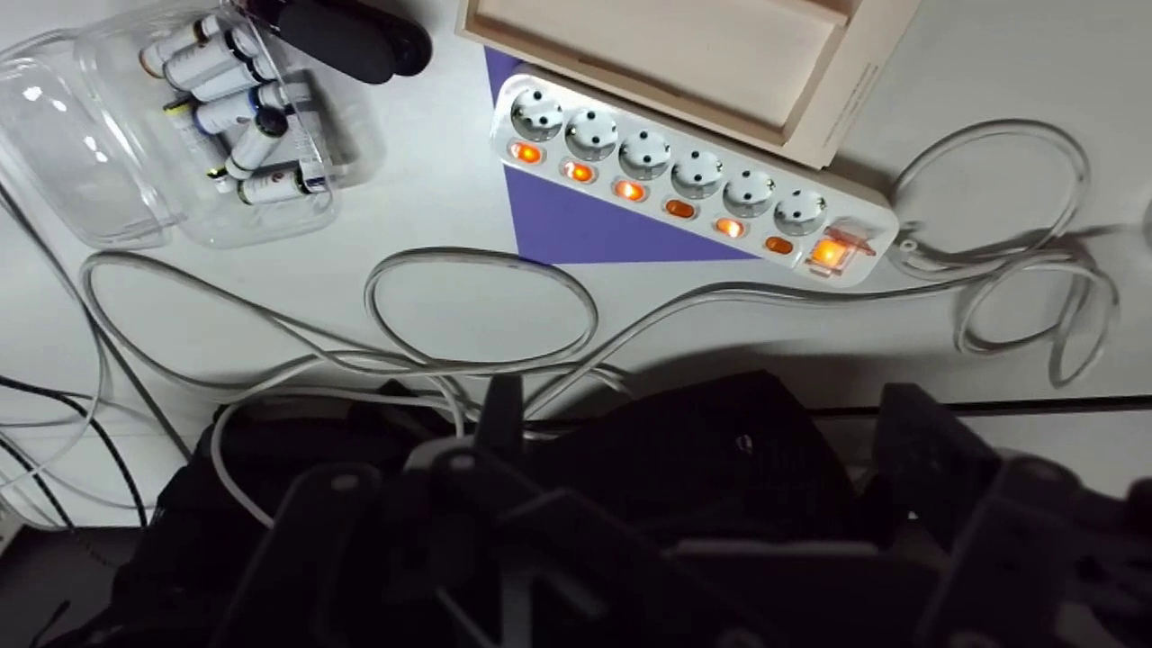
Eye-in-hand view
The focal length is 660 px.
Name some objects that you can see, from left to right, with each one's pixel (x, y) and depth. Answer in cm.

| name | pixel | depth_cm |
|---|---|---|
| white power strip | [11, 523] | 95.5 |
| clear plastic container | [83, 125] | 56.3 |
| small paint bottle | [152, 58] | 51.7 |
| small paint bottle | [190, 67] | 49.7 |
| small paint bottle | [208, 153] | 55.4 |
| small paint bottle | [215, 117] | 53.2 |
| small paint bottle | [259, 70] | 50.7 |
| small paint bottle | [264, 132] | 52.5 |
| small paint bottle | [287, 184] | 56.1 |
| small paint bottle | [301, 109] | 52.2 |
| white power cord | [323, 346] | 68.8 |
| black plastic object | [369, 45] | 45.5 |
| purple paper sheet | [554, 223] | 57.3 |
| wooden tray | [786, 78] | 47.8 |
| white power strip | [832, 230] | 50.5 |

